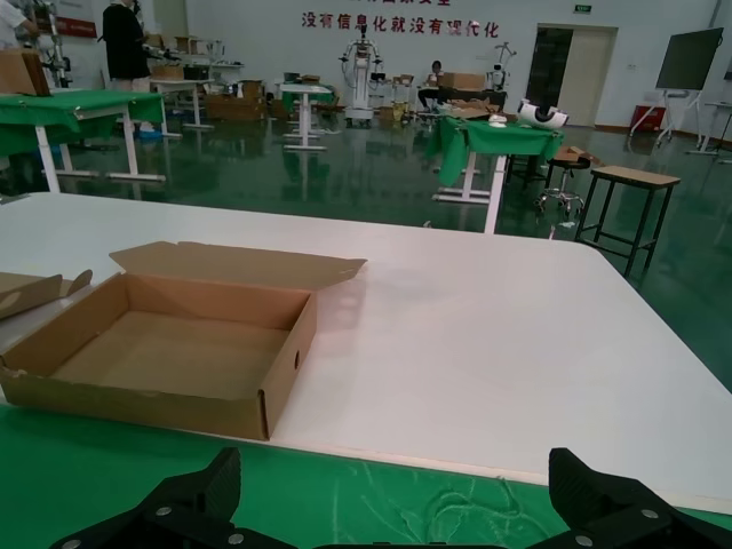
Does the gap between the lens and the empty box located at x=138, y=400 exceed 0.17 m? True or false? True.
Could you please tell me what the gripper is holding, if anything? The gripper isn't holding anything; its black fingers are apart with nothing between them.
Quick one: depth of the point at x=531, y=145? Maybe 2.54 m.
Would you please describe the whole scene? This is a large indoor workspace with a shiny green floor and pale walls, one of which has red Chinese lettering on it. In the foreground, an open cardboard box sits on a white surface beside a green covering, with black gripper fingers at the bottom edge. Further back there are tables with green cloths, stools, robot-like equipment, a dark screen on a stand and a few people.
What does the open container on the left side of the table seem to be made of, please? It seems to be made of brown cardboard.
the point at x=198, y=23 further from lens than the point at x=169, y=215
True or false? True.
